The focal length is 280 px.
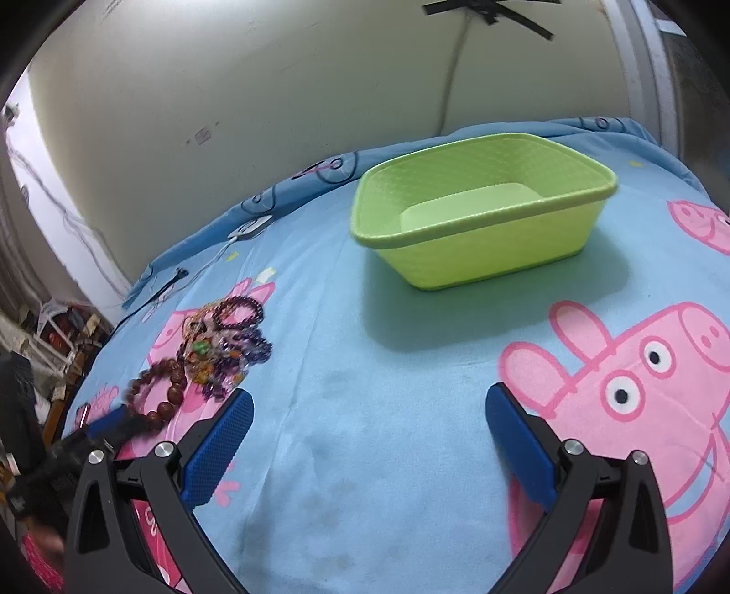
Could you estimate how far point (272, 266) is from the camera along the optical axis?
0.964 ft

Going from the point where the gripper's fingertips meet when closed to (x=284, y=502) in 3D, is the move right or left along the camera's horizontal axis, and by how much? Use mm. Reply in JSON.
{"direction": "left", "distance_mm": 41}

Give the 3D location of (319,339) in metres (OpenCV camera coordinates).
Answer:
(-0.032, 0.018, 0.182)

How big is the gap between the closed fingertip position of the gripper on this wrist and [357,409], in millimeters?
14

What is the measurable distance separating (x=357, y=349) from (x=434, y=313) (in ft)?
0.161

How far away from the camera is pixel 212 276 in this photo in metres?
0.366

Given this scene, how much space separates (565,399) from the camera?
0.094 metres

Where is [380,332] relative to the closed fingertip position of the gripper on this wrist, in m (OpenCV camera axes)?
(0.006, -0.025, 0.036)

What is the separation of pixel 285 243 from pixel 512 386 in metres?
0.295

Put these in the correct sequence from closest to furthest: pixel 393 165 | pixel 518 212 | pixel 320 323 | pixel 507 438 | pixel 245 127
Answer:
pixel 507 438 → pixel 518 212 → pixel 320 323 → pixel 393 165 → pixel 245 127

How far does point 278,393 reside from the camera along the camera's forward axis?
0.528ft

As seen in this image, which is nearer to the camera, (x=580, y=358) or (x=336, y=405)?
(x=580, y=358)

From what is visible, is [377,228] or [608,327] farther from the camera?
[377,228]

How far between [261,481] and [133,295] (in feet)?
2.472

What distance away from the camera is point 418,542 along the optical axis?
80 millimetres

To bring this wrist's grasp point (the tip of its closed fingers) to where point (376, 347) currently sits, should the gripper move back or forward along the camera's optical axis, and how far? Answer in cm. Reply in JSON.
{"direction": "forward", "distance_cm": 3.0}

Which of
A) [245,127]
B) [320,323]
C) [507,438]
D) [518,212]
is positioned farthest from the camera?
[245,127]

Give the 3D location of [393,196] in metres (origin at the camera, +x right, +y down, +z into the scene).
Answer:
(0.025, -0.113, 0.256)

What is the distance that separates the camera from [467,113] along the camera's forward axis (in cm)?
31.2

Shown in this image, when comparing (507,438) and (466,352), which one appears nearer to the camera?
(507,438)

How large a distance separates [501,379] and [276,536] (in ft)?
0.426

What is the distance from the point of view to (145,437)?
0.583ft

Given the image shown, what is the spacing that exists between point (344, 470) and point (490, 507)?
6.6cm

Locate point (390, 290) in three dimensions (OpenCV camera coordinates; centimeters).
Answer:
(1.5, -1.5, 18.9)

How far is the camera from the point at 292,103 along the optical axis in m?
0.326

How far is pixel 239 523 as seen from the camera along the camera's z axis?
10.5cm

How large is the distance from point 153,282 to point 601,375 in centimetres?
76.3
